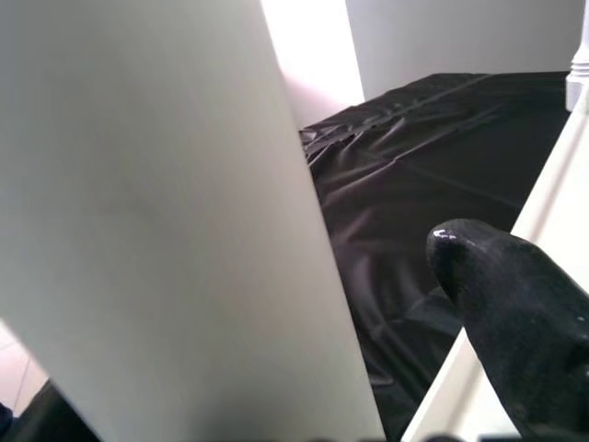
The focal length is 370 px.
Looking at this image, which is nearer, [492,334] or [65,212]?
[65,212]

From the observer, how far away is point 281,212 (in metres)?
0.062

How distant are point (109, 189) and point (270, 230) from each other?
2.4cm

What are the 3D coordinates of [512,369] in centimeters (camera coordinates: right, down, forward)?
(4.0, 2.8, 6.7)

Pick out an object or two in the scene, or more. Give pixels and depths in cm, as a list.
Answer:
- leg [157,212]: 5.2 cm

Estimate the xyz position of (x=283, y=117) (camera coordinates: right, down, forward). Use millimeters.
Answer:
(-2, -17, 63)

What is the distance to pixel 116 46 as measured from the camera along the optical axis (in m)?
0.046

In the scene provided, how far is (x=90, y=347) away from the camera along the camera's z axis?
0.057 m

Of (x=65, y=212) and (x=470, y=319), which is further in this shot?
(x=470, y=319)

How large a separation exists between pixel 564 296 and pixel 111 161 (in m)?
0.072

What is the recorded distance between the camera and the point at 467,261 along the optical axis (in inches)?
3.12

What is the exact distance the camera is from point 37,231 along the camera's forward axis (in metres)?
0.050

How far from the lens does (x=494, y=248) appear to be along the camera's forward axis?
2.95 inches

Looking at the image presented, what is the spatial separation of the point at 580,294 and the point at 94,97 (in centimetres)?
7.9

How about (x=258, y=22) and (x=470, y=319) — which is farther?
(x=470, y=319)

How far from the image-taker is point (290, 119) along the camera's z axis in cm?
6.6

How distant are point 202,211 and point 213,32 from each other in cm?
2.4

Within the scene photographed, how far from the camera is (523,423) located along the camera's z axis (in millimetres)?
66
